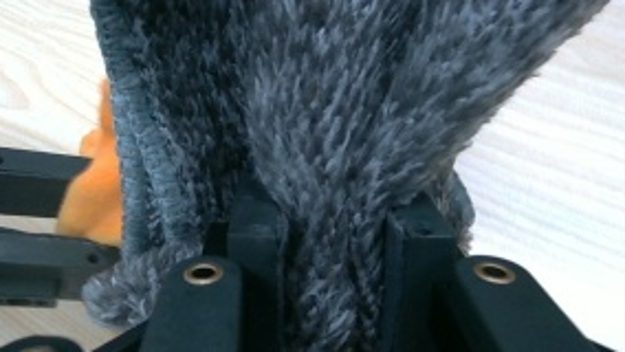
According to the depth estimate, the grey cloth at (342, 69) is 7.5 cm from the camera.
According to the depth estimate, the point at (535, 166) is 24.4 cm from the camera.
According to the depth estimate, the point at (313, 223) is 8.1 cm from the camera.
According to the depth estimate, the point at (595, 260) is 21.7 cm from the camera.
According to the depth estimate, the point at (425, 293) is 7.7 cm from the camera.
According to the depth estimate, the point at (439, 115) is 7.5 cm from the camera.
